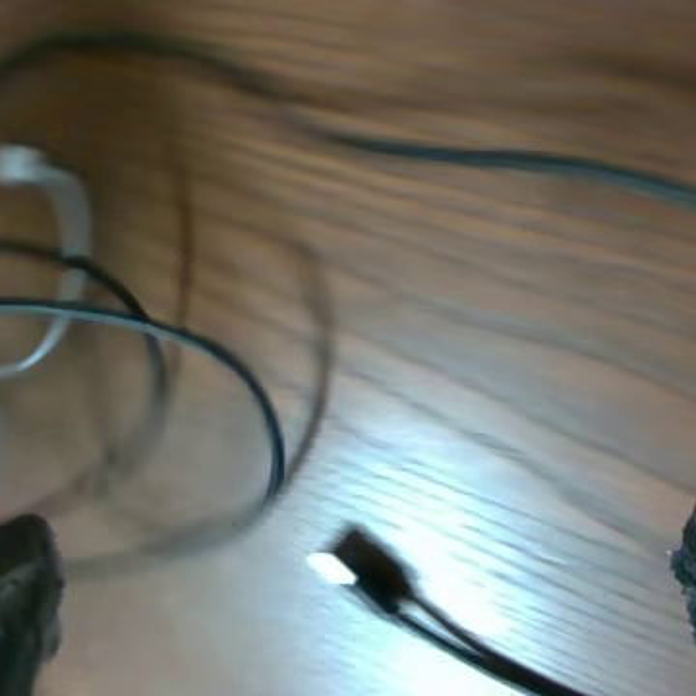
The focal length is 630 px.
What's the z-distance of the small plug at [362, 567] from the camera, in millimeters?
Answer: 227 millimeters.
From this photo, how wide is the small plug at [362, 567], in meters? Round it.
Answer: 0.02 meters.
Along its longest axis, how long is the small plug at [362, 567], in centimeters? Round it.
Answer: 3 centimeters.
